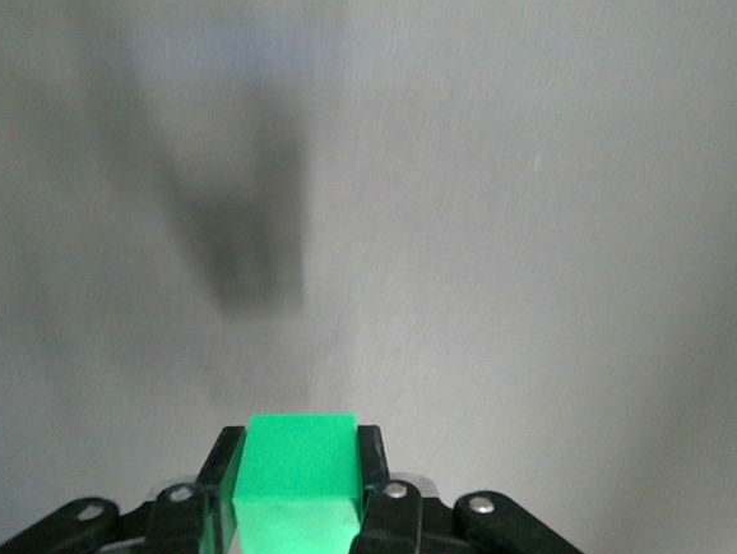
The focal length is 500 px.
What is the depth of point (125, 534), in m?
0.112
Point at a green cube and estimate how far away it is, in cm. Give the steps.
Pixel: (296, 499)
Edges: (233, 497), (360, 497)
Apparent size = 360 - 233 = 127 px
Physical size ≈ 3.3 cm
Depth = focal length × physical size / apparent size = 500 × 3.3 / 127 = 13.0 cm
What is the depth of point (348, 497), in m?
0.128
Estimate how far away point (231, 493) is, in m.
0.135
